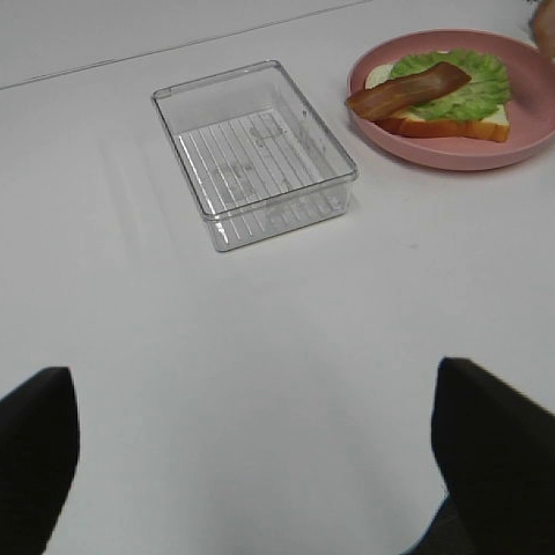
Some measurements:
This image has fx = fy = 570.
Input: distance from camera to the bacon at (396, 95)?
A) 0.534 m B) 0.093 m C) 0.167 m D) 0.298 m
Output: A
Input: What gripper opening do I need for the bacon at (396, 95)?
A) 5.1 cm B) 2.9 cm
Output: B
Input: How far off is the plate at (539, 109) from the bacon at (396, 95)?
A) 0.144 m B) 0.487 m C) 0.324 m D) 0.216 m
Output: A
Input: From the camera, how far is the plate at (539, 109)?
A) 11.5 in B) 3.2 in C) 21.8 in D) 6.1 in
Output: C
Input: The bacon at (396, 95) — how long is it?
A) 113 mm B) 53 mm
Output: A
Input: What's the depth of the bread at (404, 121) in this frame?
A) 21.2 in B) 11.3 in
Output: A
